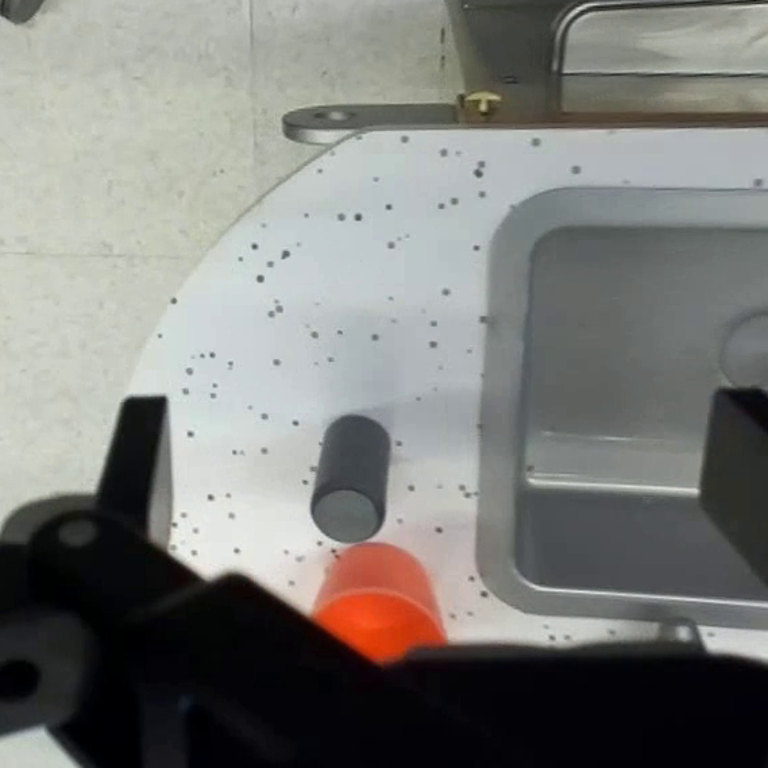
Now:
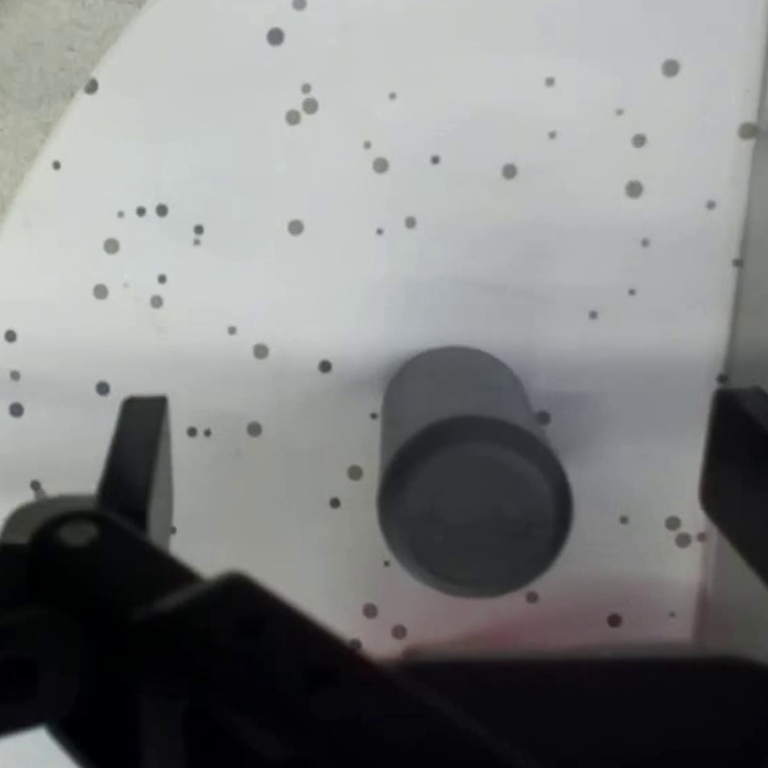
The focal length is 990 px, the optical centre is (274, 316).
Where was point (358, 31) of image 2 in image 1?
[299, 275]
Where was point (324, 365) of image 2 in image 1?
[295, 422]
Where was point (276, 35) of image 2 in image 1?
[260, 277]
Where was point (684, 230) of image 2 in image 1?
[458, 361]
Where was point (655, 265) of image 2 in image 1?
[445, 377]
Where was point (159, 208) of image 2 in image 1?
[211, 353]
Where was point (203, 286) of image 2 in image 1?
[234, 387]
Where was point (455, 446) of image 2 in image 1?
[335, 492]
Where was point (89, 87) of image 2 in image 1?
[172, 299]
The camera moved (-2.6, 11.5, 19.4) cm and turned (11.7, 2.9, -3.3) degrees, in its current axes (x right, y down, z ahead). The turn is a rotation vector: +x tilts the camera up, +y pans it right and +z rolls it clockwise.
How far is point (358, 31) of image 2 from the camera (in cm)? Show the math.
Same point in image 1: (299, 275)
Lens distortion: small
Corrected for the turn = (299, 275) rotated by (-11.7, -2.9, 3.3) degrees = (245, 479)
Disparity in y = 479 - 31 = 448 px
Pixels from centre = 479 - 316 = 163 px
Depth = (focal length · move down - pixels from centre · move ahead) / disparity = (990 · 11.5 - 163 · 19.4) / 448 = (11385 - 3162.2) / 448 = 8222.8 / 448 = 18.4 cm
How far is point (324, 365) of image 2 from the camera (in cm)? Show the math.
Same point in image 1: (295, 422)
Lens distortion: small
Corrected for the turn = (295, 422) rotated by (-11.7, -2.9, 3.3) degrees = (232, 634)
Disparity in y = 634 - 365 = 269 px
Pixels from centre = 634 - 316 = 318 px
Depth = (focal length · move down - pixels from centre · move ahead) / disparity = (990 · 11.5 - 318 · 19.4) / 269 = (11385 - 6169.2) / 269 = 5215.8 / 269 = 19.4 cm
